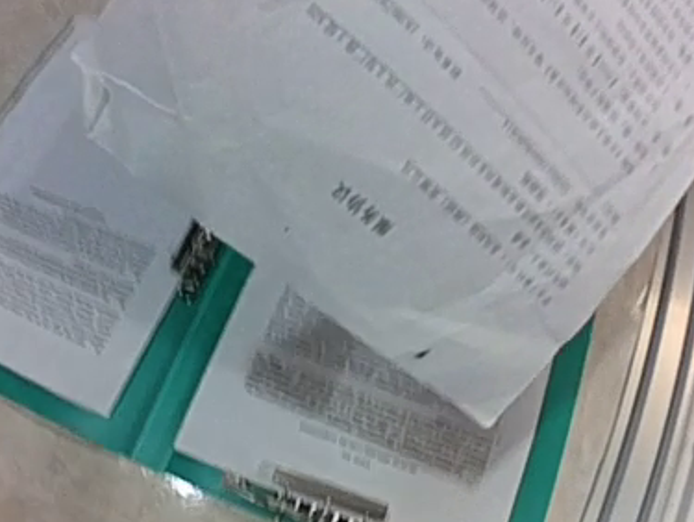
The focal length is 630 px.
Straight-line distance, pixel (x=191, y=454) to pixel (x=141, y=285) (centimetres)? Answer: around 11.8 cm
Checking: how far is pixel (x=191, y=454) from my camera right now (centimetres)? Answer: around 36.0 cm
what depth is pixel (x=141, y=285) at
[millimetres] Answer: around 404 mm
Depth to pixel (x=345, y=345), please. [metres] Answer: around 0.402 m
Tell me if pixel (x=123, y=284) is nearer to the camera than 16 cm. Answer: no
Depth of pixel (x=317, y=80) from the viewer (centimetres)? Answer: around 17.3 cm
